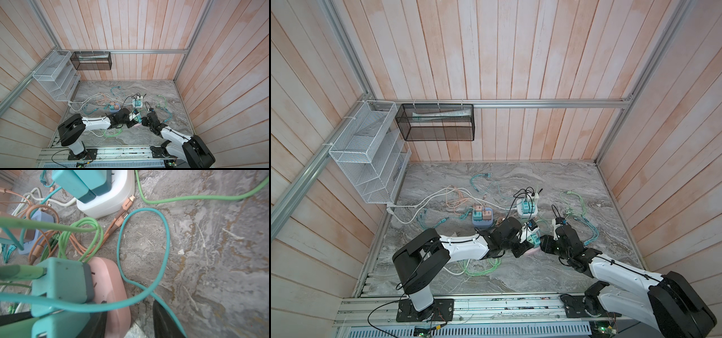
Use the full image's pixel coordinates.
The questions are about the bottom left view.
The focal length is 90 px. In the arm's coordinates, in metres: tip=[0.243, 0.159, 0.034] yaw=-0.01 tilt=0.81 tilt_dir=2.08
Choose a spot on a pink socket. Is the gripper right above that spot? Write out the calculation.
Pink socket: pixel (110, 280)
Spot straight below the gripper: (126, 305)
Gap right in the picture: about -0.015 m
Gap up in the picture: about 0.022 m
Picture right, in the arm's axes = (cos(yaw), sin(yaw)) = (cos(-0.01), sin(-0.01)) = (1.000, -0.010)
Picture up, in the arm's axes = (-sin(yaw), cos(yaw)) = (0.010, 1.000)
Move = gap right * picture right + gap up * picture up = -0.015 * (1.000, -0.010) + 0.022 * (0.010, 1.000) = (-0.015, 0.022) m
New position = tip + move = (0.243, 0.159) + (-0.015, 0.022) = (0.228, 0.181) m
Length of the move = sqrt((-0.015)^2 + 0.022^2) = 0.027 m
Lined up (within 0.02 m)? 0.027 >= 0.02, so no
